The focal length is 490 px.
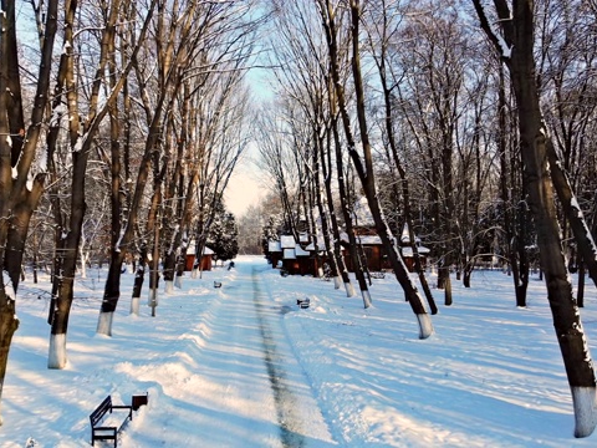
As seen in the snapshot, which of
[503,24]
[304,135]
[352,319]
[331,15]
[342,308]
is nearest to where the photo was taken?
[503,24]

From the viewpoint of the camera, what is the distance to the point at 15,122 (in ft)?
23.8

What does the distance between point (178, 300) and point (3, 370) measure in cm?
1775

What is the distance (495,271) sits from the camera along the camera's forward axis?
51.5 metres

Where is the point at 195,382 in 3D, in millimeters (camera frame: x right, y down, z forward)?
(-1873, 2890, 8961)

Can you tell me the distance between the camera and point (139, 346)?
12.4 meters

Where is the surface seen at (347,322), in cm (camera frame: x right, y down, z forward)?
(159, 322, 1605)

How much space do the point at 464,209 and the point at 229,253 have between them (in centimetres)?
5120

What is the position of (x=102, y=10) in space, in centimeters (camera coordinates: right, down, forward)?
(-494, -537, 1235)

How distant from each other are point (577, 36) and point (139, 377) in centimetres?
1354

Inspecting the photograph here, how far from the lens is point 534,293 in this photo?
2725cm

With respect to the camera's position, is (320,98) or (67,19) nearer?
(67,19)

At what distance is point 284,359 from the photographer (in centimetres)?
1086

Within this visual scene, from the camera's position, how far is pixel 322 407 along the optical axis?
7.59m

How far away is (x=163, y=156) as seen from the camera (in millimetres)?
18203

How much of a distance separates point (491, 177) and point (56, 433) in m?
38.4

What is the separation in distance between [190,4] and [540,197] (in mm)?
11033

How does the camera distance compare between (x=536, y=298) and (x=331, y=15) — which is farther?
(x=536, y=298)

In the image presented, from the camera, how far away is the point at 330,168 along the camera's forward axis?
23.9 m

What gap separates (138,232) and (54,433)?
20864 millimetres

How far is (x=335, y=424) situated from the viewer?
22.6 ft

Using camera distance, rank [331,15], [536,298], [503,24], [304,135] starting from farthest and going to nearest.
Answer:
[304,135] → [536,298] → [331,15] → [503,24]
